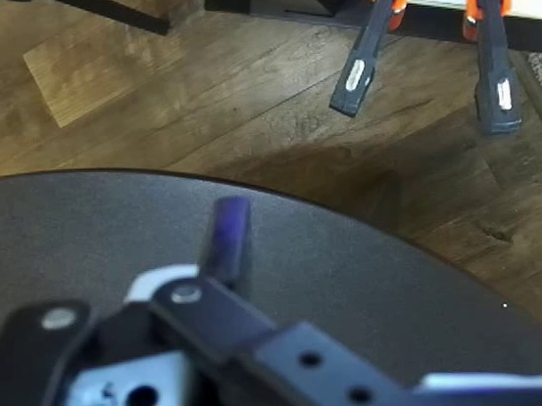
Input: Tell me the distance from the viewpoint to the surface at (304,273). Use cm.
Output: About 46.8 centimeters from the camera.
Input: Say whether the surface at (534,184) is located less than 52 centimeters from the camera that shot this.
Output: no
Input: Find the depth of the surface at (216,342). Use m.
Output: 0.105 meters, roughly.
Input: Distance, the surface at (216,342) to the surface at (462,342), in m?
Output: Close to 0.370 meters.
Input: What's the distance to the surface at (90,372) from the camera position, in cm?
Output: That's 10.9 centimeters.
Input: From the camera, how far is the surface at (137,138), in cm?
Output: I'd say 137.4 centimeters.
